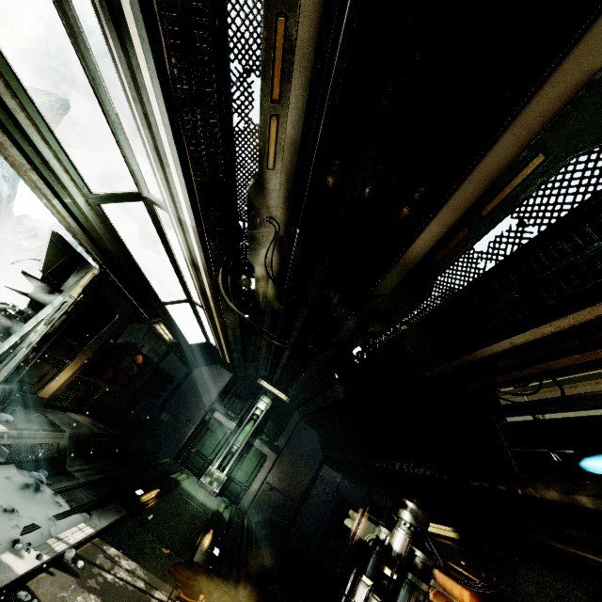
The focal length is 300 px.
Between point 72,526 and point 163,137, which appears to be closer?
point 163,137

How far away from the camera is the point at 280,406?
1359cm

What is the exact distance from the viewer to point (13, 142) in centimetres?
328

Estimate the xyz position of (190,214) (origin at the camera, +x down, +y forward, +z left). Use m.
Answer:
(-1.15, 4.02, 1.48)

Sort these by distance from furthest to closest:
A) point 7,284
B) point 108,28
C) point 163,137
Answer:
1. point 7,284
2. point 163,137
3. point 108,28

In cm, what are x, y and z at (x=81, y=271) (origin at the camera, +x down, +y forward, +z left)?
(-56, 572, 417)

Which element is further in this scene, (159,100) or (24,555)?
(24,555)

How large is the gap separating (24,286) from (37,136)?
19198 mm

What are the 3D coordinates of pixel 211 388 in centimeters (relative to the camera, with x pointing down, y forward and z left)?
(393, 1345, 401)

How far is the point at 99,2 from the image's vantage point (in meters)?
2.22

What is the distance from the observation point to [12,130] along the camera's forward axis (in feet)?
10.4

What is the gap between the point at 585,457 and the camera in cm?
324

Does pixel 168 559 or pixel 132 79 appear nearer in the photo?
pixel 132 79

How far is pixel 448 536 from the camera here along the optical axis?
5109 mm

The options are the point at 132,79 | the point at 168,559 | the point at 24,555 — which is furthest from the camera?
the point at 168,559

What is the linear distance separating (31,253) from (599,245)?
100 ft

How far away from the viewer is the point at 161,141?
3.12 meters

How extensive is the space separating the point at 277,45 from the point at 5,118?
290 centimetres

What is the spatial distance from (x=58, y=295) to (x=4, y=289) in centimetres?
1582

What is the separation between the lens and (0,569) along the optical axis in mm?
2945

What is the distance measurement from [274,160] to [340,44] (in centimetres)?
119

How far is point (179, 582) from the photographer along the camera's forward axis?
4609 mm

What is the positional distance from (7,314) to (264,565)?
26.0 feet
